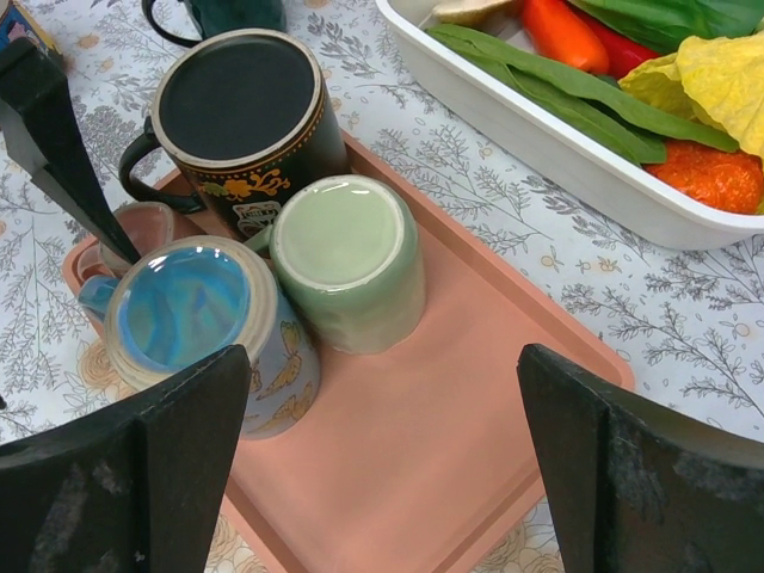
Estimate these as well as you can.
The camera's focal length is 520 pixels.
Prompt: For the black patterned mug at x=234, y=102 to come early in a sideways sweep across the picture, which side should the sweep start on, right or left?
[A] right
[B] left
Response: B

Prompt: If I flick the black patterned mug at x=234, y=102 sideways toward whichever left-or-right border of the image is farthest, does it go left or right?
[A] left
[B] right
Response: B

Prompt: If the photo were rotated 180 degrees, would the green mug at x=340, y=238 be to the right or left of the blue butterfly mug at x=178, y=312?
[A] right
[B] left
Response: B

